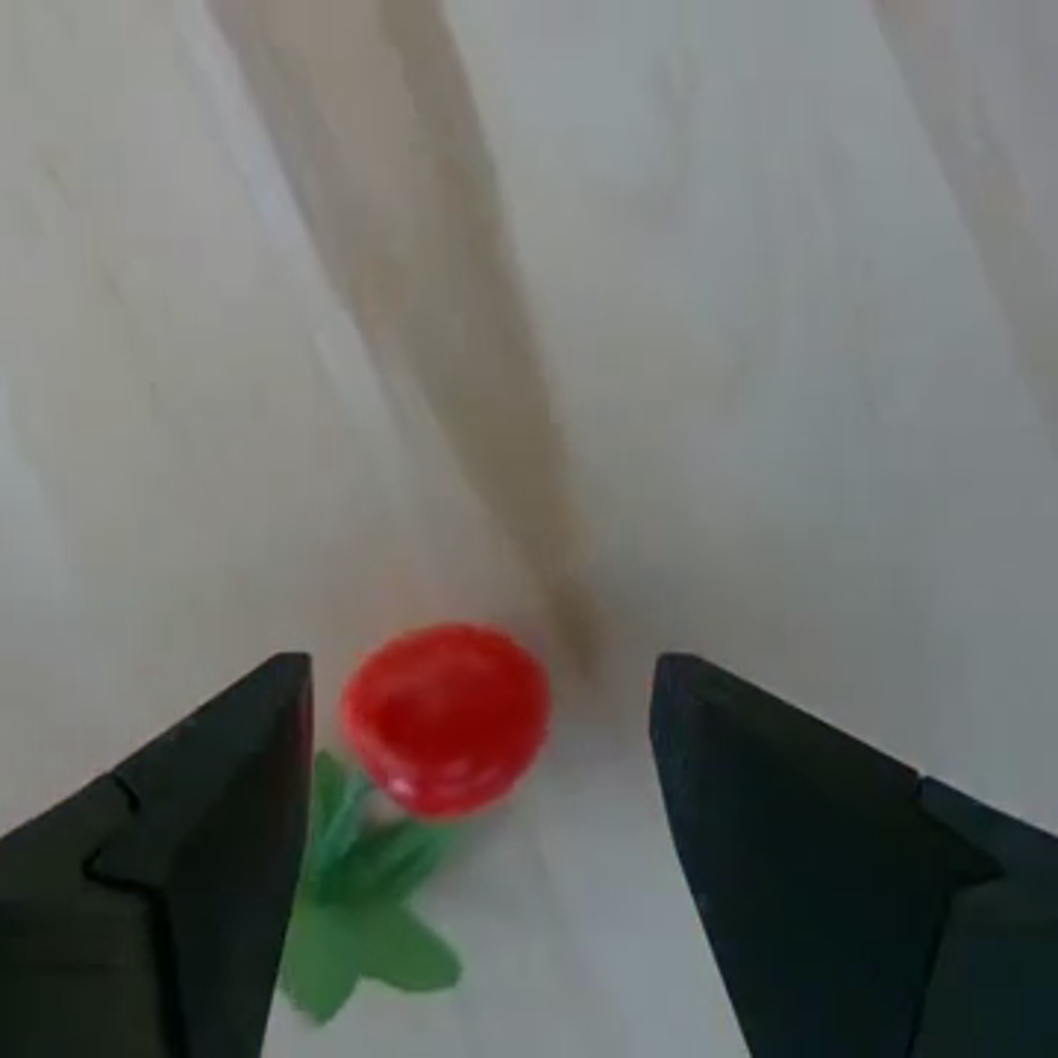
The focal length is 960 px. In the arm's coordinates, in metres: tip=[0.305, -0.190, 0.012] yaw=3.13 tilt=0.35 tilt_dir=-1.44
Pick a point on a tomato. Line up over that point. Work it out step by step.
Tomato: pixel (445, 695)
Spot straight below the gripper: (502, 695)
Offset right in the image ≈ -0.007 m
Offset up in the image ≈ 0.000 m
Image right, in the arm's axes = (cos(yaw), sin(yaw)) = (cos(3.13), sin(3.13)) = (-1.000, 0.012)
Image up, in the arm's axes = (-sin(yaw), cos(yaw)) = (-0.012, -1.000)
Move = offset right × image right + offset up × image up = -0.007 × (-1.000, 0.012) + 0.000 × (-0.012, -1.000) = (0.007, 0.000) m
Goal = tip + move = (0.305, -0.190) + (0.007, 0.000) = (0.312, -0.190) m
Length of the move = √(0.007² + 0.000²) = 0.007 m
Already lined up (within 0.02 m)? 0.007 < 0.02, so yes
